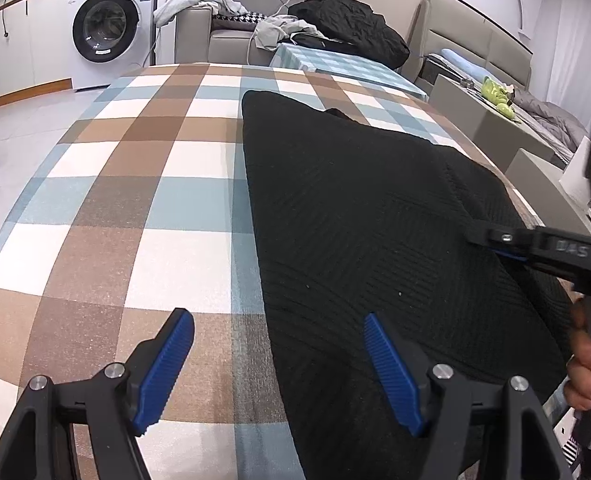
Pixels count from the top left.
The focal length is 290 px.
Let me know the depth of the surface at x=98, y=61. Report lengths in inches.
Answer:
54.4 in.
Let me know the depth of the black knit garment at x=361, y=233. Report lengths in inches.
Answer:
9.0 in.
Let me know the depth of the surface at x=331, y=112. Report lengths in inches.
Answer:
16.4 in.
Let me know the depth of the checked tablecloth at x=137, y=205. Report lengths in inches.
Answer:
8.7 in.
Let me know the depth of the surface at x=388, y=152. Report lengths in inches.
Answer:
13.1 in.
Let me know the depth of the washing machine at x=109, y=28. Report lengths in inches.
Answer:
51.6 in.
